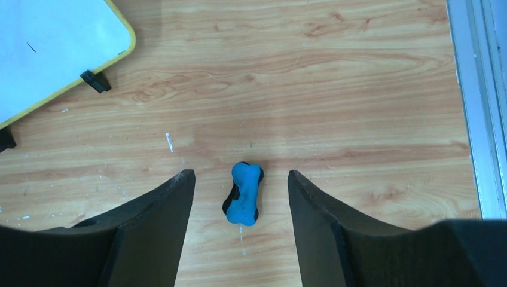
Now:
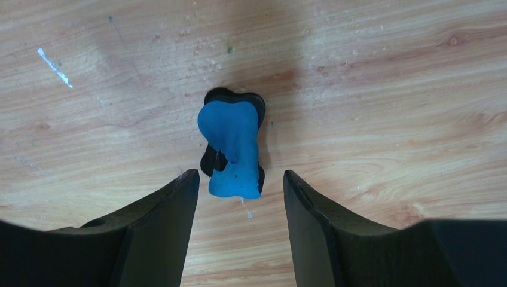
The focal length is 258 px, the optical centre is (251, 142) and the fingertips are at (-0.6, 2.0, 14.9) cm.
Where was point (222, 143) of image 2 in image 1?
[240, 185]
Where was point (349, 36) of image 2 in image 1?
[303, 146]
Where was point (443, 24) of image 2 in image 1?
[342, 147]
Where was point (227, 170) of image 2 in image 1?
[239, 200]
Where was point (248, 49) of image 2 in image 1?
[259, 146]
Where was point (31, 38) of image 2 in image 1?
[166, 128]
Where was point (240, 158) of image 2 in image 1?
[247, 196]
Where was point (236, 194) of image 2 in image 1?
[240, 222]
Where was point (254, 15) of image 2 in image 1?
[264, 133]
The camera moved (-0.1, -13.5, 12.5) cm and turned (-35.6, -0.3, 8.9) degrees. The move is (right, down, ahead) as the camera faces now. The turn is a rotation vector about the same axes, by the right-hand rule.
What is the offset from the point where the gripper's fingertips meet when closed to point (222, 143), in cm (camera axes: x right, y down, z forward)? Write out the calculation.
Same point in image 1: (240, 185)
Lens distortion: small
Corrected for the turn = (240, 185) rotated by (35.6, 0.3, -8.9) degrees = (234, 17)
Disparity in y = 17 − 143 = -126 px
Pixels from centre = 17 − 142 = -125 px
Depth = (focal length × move down − pixels from centre × move ahead) / disparity = (258 × (-13.5) − (-125) × 12.5) / (-126) = (-3483 − (-1562.5)) / (-126) = -1920.5 / (-126) = 15.2 cm
Right of the camera = (x − centre x) × depth / focal length = (222 − 251) × 15.2 / 258 = -1.7 cm
Down from the camera = (y − centre y) × depth / focal length = (143 − 142) × 15.2 / 258 = 0.1 cm
Offset = (right, down, depth) − fingertips = (-1.7, 0.1, 15.2) − (-0.6, 2.0, 14.9) = (-1.1, -1.9, 0.3) cm
Between the fingers? no
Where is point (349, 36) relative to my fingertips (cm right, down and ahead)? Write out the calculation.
Same point in image 1: (303, 146)
Lens distortion: small
Corrected for the turn = (303, 146) rotated by (35.6, 0.3, -8.9) degrees = (302, -48)
Disparity in y = -48 − 36 = -84 px
Pixels from centre = -48 − 142 = -190 px
Depth = (focal length × move down − pixels from centre × move ahead) / disparity = (258 × (-13.5) − (-190) × 12.5) / (-84) = (-3483 − (-2375)) / (-84) = -1108 / (-84) = 13.2 cm
Right of the camera = (x − centre x) × depth / focal length = (349 − 251) × 13.2 / 258 = 5.0 cm
Down from the camera = (y − centre y) × depth / focal length = (36 − 142) × 13.2 / 258 = -5.4 cm
Offset = (right, down, depth) − fingertips = (5.0, -5.4, 13.2) − (-0.6, 2.0, 14.9) = (5.6, -7.4, -1.7) cm
Between the fingers? no
